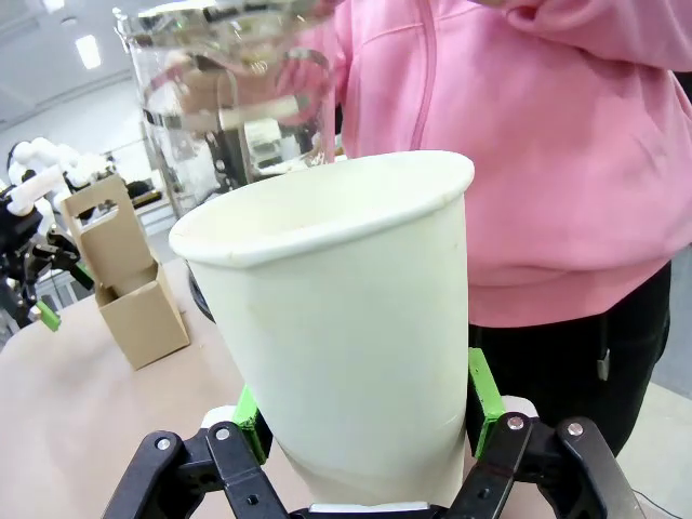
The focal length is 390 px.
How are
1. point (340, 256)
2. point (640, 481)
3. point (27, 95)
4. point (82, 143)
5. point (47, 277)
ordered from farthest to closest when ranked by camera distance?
point (82, 143)
point (27, 95)
point (47, 277)
point (640, 481)
point (340, 256)

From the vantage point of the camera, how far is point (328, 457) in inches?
3.83

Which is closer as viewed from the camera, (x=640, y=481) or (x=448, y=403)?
(x=448, y=403)

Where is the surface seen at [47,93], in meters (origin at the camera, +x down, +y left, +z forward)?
(-2.423, 4.164, 3.934)

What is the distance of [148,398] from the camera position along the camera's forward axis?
36.8cm

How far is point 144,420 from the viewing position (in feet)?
1.099

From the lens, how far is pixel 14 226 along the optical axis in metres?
0.331

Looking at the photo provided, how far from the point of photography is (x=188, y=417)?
13.04 inches

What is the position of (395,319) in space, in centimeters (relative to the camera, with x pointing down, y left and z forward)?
(1.0, -1.0, 7.7)

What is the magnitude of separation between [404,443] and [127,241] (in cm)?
49.0

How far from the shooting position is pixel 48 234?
1.359ft

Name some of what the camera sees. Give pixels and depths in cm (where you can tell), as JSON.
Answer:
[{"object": "cup", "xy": [346, 336], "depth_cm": 7.6}, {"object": "jug", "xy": [233, 91]}]

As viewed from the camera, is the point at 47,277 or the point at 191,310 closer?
the point at 191,310

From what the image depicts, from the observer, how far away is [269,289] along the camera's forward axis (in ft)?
0.233

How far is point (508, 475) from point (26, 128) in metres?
6.817

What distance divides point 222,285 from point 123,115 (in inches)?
252.08

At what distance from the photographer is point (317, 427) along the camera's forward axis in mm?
91

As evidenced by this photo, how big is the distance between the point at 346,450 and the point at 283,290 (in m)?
0.050
